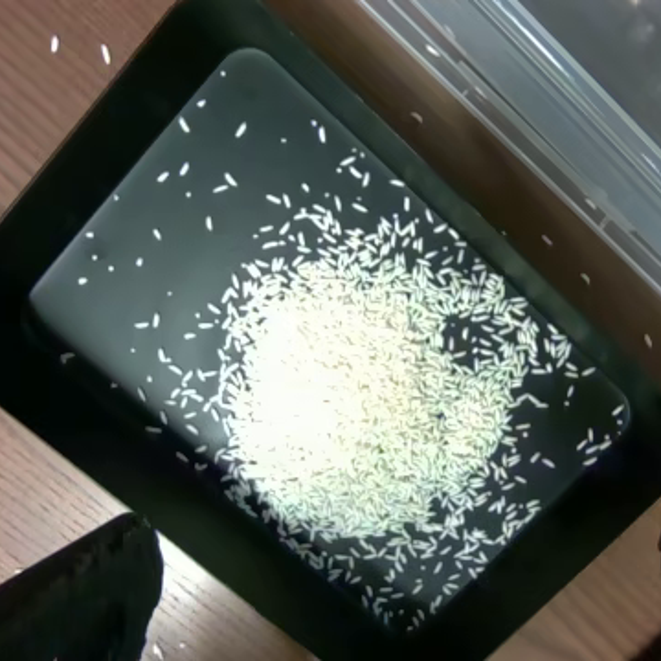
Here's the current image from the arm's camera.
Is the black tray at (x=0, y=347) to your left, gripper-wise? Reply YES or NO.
YES
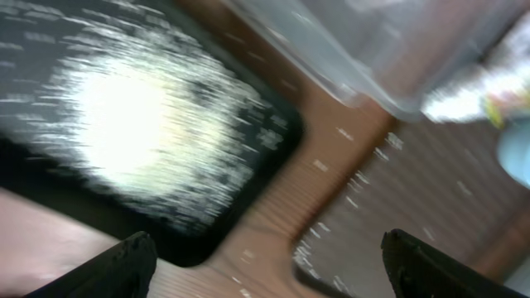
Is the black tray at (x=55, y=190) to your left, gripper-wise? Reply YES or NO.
YES
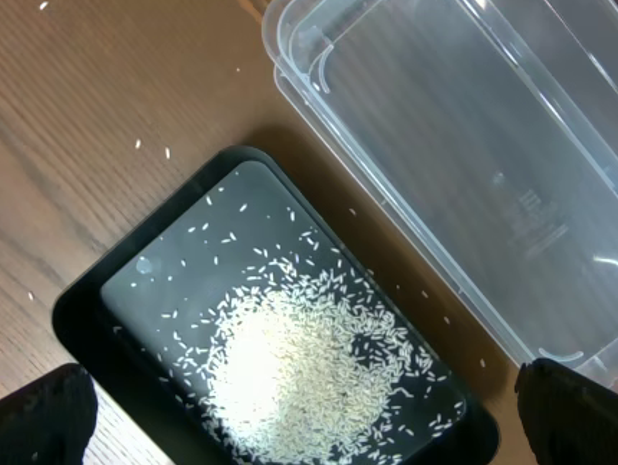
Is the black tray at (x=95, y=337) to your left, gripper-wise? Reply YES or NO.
YES
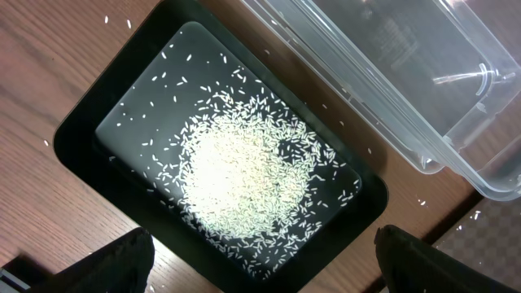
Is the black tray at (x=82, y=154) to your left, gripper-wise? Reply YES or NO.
YES
